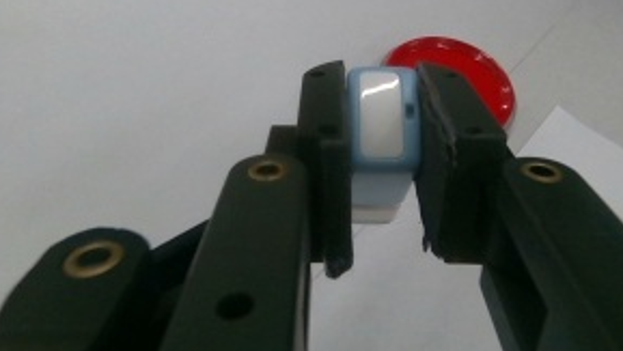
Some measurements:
From the camera's viewpoint, the closer of pixel (585, 300) and pixel (315, 179) is pixel (585, 300).
Pixel (421, 300) appears at a camera distance of 20.6 centimetres.
Seen from the camera, pixel (358, 82) lies at a depth of 10.6 centimetres.
The estimated depth of pixel (606, 147) from the camera is 25.6 centimetres.
